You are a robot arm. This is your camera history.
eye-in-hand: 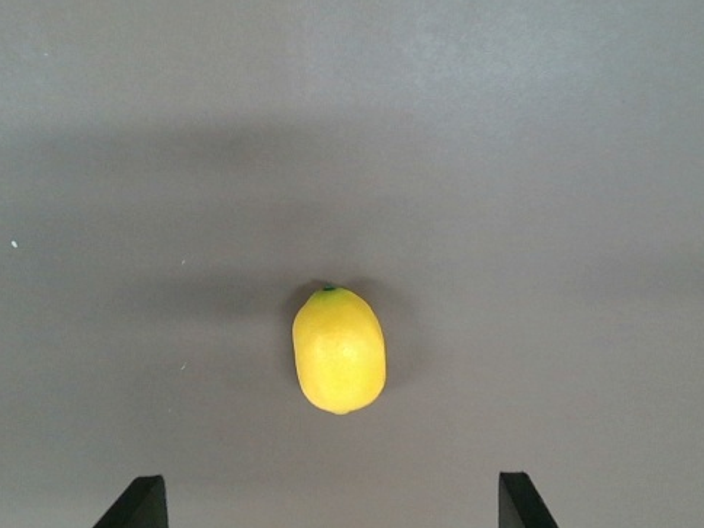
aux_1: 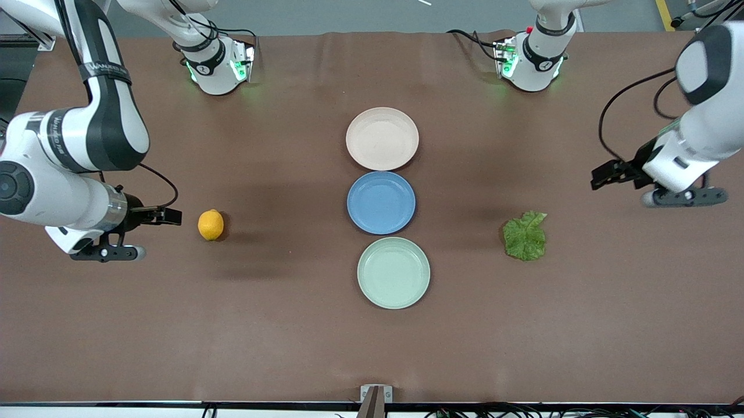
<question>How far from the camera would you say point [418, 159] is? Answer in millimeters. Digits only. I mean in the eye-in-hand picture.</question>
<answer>379</answer>
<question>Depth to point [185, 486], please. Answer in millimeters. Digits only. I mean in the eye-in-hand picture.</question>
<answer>459</answer>
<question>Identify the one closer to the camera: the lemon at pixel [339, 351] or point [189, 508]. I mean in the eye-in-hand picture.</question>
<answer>lemon at pixel [339, 351]</answer>
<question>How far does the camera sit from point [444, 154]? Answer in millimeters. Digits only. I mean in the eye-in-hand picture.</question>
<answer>378</answer>
